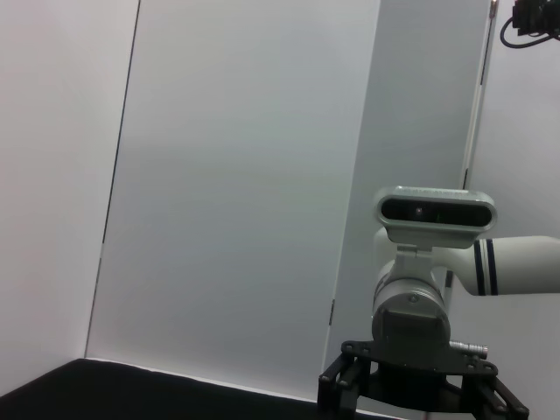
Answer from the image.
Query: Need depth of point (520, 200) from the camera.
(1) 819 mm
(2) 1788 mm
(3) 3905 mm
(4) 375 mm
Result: 1
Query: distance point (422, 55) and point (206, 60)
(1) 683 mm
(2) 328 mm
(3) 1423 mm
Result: 2
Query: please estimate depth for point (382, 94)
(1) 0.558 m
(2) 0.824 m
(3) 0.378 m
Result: 2
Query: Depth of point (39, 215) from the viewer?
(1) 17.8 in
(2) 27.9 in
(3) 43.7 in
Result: 2
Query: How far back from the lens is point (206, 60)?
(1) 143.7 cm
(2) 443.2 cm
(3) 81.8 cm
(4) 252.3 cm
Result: 3
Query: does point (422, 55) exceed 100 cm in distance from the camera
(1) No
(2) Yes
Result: 1
